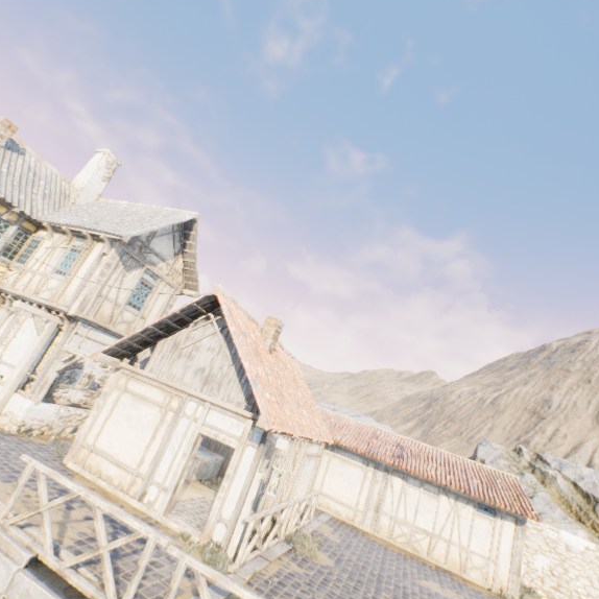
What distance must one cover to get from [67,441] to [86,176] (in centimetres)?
1242

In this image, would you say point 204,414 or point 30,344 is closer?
point 204,414

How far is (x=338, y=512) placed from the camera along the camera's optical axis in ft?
49.8

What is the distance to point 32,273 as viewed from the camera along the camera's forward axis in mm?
13185

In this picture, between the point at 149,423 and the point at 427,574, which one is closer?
the point at 149,423

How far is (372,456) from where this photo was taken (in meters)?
15.0

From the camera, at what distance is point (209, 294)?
973 centimetres

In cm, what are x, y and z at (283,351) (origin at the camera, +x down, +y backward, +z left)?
(224, -1432, 68)

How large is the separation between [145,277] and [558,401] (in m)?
61.3

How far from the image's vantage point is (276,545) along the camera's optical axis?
932 centimetres

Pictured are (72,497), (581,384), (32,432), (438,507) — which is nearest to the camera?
(72,497)

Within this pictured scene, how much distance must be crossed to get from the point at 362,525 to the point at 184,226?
1571 cm

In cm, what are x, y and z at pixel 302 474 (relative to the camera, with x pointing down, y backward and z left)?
(599, -1134, -10)

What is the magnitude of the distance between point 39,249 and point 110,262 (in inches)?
143

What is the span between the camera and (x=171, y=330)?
1045cm

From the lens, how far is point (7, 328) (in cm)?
1308

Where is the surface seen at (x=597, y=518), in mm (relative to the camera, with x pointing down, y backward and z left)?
(12010, -17645, -16333)

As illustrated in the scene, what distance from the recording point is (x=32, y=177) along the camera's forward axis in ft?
48.4

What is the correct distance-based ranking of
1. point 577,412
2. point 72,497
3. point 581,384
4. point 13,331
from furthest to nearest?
point 581,384
point 577,412
point 13,331
point 72,497

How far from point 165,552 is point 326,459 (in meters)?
10.5

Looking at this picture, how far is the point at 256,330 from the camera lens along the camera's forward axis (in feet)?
38.2

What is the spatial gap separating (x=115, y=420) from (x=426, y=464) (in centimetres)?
1324

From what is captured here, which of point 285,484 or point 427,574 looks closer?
point 285,484
